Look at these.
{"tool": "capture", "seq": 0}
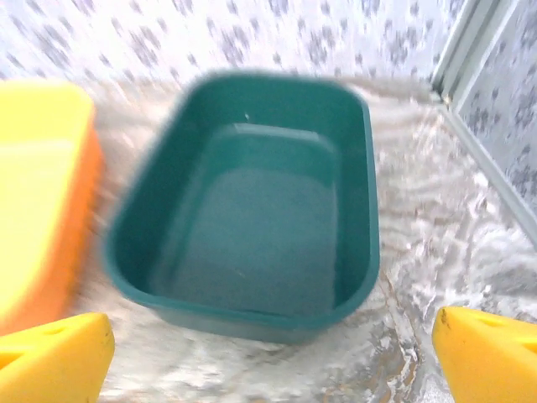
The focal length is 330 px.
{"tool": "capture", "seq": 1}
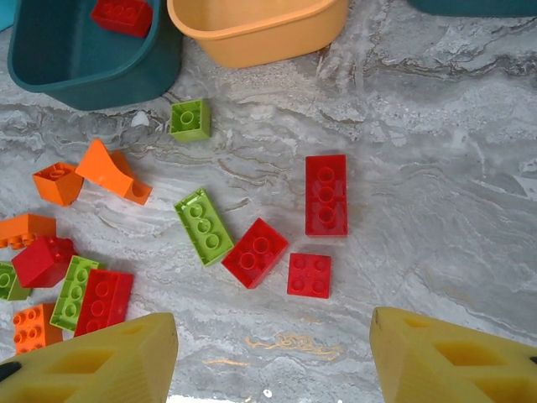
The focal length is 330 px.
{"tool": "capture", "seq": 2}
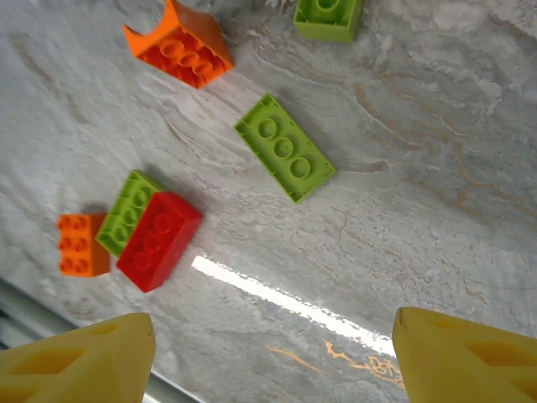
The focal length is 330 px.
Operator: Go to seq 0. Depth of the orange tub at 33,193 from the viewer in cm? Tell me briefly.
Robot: Somewhere near 29.3 cm.
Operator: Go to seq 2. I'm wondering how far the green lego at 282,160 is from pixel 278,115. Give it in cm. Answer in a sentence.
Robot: The distance is about 2.8 cm.
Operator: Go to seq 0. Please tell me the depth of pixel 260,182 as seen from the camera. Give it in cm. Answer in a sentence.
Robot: It's roughly 31.1 cm from the lens.
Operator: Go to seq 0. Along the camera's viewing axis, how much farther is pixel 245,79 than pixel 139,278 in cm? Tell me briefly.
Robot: Close to 9.4 cm.
